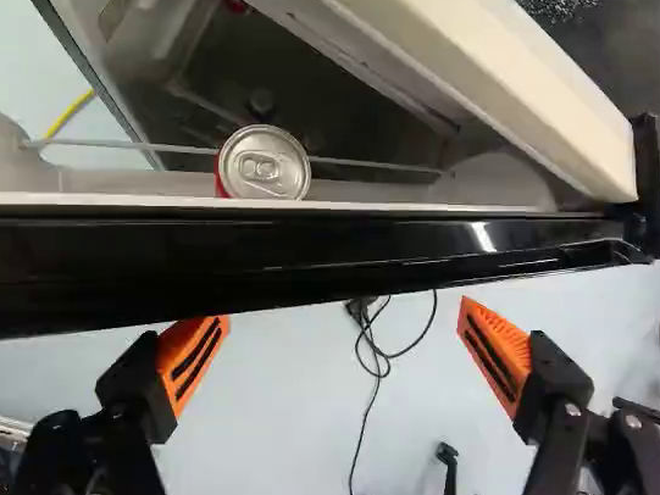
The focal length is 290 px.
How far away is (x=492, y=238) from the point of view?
158mm

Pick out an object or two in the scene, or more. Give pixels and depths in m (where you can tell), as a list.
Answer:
- drink can (265, 163)
- thin wire rail (369, 163)
- floor (287, 424): 0.916 m

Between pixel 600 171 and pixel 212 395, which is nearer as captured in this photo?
pixel 600 171

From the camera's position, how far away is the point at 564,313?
1.44m

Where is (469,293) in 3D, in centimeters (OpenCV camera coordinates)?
(57.9, 18.8, 119.5)

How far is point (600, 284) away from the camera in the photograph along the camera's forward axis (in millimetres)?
1564

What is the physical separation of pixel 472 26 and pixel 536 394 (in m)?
0.17

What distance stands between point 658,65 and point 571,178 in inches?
5.87

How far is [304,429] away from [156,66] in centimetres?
99.5

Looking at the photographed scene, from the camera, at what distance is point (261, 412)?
0.89 m

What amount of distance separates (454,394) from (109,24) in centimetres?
139.1

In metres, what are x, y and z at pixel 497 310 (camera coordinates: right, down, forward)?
(0.735, 0.274, 1.257)

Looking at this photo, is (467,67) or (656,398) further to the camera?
(656,398)

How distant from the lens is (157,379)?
0.12m

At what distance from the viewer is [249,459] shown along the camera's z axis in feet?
2.87

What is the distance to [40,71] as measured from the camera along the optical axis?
2.266 ft

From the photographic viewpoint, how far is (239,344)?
2.837 ft

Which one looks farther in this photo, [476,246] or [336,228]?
[476,246]
